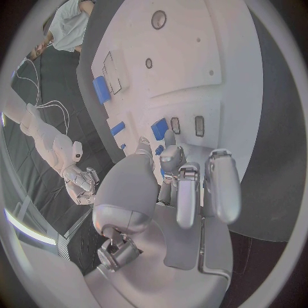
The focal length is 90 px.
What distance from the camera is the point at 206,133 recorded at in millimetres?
102

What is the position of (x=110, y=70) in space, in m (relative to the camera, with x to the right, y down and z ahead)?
(-0.092, -0.140, 0.134)

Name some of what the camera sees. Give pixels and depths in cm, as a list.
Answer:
- blue block (159, 128): 12.3 cm

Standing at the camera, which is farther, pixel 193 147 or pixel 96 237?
pixel 96 237

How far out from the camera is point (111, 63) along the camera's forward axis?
0.397 ft

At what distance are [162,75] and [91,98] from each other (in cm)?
41.5

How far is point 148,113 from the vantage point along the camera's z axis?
0.15 meters

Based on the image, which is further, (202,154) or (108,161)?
(108,161)

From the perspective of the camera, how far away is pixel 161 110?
131mm

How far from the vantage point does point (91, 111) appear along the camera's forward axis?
0.41 m

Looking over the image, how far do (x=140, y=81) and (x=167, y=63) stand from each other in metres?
0.06

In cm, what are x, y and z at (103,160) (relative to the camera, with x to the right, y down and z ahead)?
(-72.2, 4.9, 109.2)

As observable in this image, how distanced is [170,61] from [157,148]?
0.13 metres

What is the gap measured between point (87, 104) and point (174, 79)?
0.58 metres

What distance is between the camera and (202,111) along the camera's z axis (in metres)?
0.09

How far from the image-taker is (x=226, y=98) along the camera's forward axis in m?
0.07

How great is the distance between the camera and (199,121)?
100mm

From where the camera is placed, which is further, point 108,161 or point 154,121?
point 108,161
